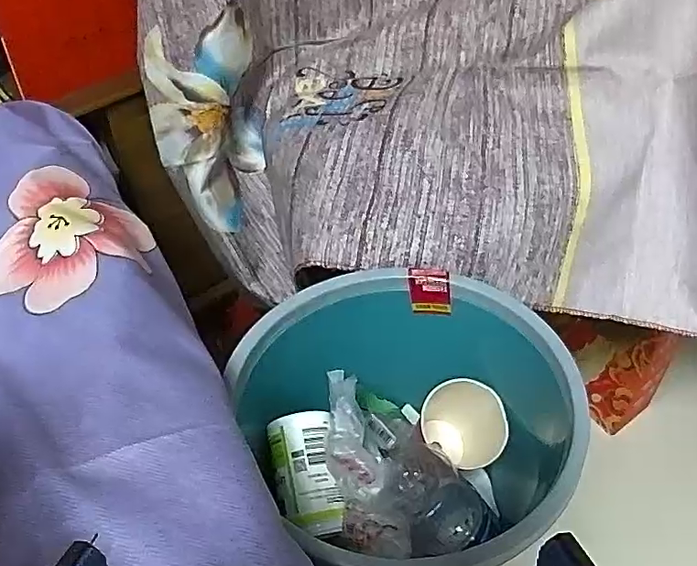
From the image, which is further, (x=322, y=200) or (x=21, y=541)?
(x=322, y=200)

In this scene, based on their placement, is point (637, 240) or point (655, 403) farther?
point (655, 403)

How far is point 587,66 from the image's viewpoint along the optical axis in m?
0.456

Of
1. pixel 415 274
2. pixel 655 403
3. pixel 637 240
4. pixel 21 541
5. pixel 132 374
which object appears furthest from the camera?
pixel 655 403

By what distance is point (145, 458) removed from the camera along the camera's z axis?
0.769 ft

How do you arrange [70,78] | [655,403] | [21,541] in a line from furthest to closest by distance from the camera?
[655,403]
[70,78]
[21,541]

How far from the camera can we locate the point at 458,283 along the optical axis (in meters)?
0.410

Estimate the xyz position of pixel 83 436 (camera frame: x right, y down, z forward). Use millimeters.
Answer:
(-128, 70, 244)

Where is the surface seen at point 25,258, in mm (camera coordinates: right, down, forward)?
(-232, -27, 361)

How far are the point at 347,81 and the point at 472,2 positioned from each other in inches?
6.40

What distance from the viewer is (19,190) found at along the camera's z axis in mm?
391

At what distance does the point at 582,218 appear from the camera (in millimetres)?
434

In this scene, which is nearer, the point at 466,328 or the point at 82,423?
the point at 82,423

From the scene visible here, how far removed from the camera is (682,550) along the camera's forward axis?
628mm

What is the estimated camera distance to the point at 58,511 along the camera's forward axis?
8.42 inches

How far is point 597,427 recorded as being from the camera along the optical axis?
0.795 metres

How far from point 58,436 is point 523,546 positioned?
24.8 centimetres

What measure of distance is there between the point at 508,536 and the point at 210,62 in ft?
1.665

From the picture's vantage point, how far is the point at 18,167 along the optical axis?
42.8cm

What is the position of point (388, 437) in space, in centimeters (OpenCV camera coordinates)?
(3.0, 11.2, 40.2)

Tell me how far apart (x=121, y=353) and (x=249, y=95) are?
1.389 feet

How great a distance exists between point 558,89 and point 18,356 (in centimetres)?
48.3

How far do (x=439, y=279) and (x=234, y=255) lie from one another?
0.314m
